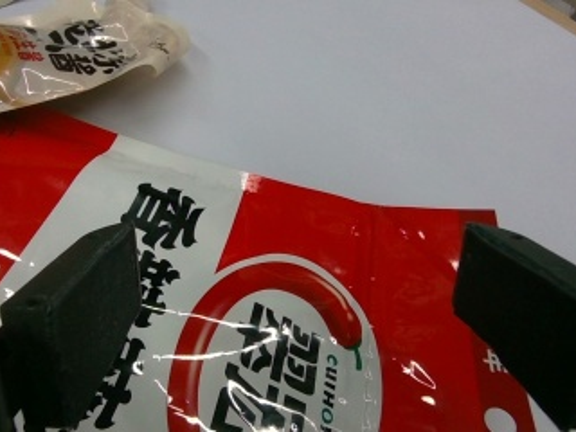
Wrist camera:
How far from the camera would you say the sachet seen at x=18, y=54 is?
14.3 cm

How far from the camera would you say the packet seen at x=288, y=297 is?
13.7 cm

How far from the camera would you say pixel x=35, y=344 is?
5.8 cm

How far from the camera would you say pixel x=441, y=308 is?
14.4 cm

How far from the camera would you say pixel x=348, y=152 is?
19.4 cm

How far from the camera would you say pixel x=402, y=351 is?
13.3 cm

